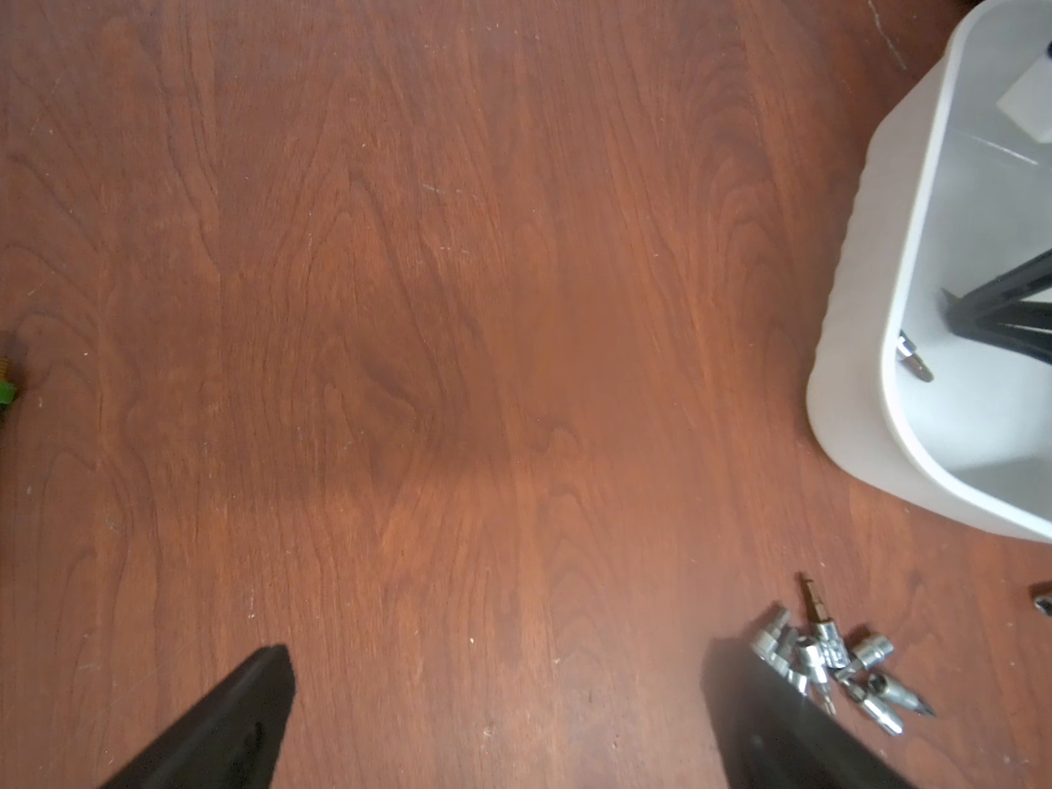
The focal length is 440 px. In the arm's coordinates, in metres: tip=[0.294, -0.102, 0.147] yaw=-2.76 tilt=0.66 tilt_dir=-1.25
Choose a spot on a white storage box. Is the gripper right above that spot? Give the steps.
White storage box: pixel (1009, 445)
Going straight down, the gripper lands at: (494, 559)
Offset right in the image ≈ 0.293 m
Offset up in the image ≈ 0.054 m
Image right, in the arm's axes = (cos(yaw), sin(yaw)) = (cos(-2.76), sin(-2.76)) = (-0.928, -0.372)
Image up, in the arm's axes = (-sin(yaw), cos(yaw)) = (0.372, -0.928)
Move = offset right · image right + offset up · image up = 0.293 · (-0.928, -0.372) + 0.054 · (0.372, -0.928) = (-0.252, -0.159) m
Target = tip + move = (0.294, -0.102) + (-0.252, -0.159) = (0.042, -0.261) m
Length of the move = √((-0.252)² + (-0.159)²) = 0.298 m
Lined up (within 0.02 m)? 0.298 ≥ 0.02, so no
